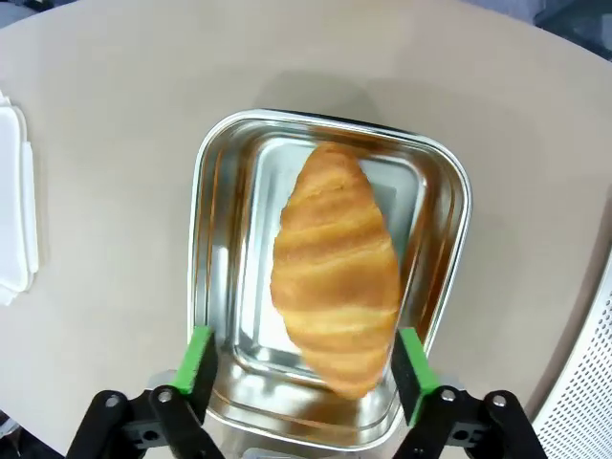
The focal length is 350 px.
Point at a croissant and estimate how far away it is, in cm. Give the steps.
Pixel: (337, 283)
Edges: (272, 266), (399, 274)
Span in pixels = √((399 - 272)² + (274 - 266)²) = 127 px
Real span ≈ 6.7 cm
Distance from the camera = focal length × real span / span in pixels = 350 × 6.7 / 127 = 18.5 cm
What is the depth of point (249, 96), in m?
0.196
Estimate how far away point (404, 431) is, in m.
0.246
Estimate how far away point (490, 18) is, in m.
0.158
